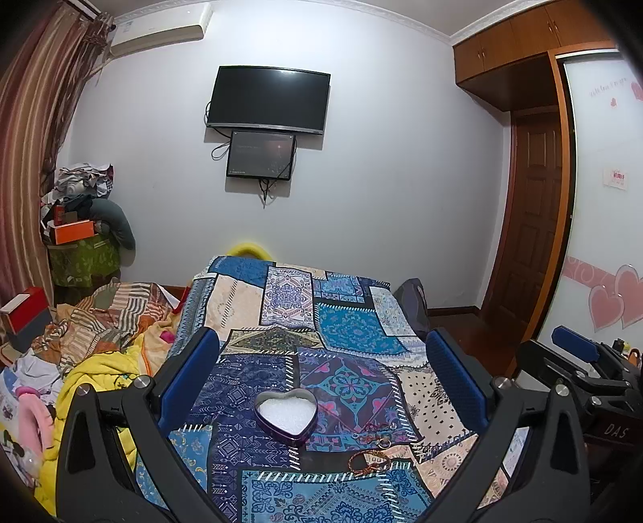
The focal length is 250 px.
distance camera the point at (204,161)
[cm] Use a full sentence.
From the lens, the point at (204,161) is about 136cm away.
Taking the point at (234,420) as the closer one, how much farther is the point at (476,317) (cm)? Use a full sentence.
The difference in camera distance, the point at (476,317) minus the point at (234,420), is 171cm.
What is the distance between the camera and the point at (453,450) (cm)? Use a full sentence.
By my estimate, the point at (453,450) is 25cm from the camera.
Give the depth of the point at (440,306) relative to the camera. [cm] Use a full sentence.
Seen from the camera, the point at (440,306) lies at a depth of 202cm.
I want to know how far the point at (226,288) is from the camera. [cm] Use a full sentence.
In this image, the depth of the point at (226,288) is roughly 75cm.
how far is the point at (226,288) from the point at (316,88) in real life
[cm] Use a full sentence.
A string stretched from the point at (316,88) to the point at (226,288) would measure 131cm.
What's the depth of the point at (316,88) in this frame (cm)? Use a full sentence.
Looking through the camera, the point at (316,88) is about 128cm away.
